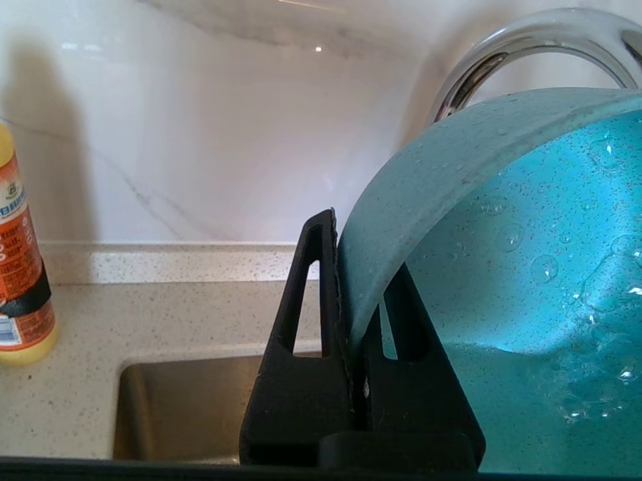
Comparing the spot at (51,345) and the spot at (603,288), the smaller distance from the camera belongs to the spot at (603,288).
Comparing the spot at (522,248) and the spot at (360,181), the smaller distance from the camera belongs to the spot at (522,248).
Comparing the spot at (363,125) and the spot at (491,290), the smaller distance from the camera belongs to the spot at (491,290).
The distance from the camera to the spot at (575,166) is 146 millimeters.
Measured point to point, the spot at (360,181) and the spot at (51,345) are 356 millimeters apart.
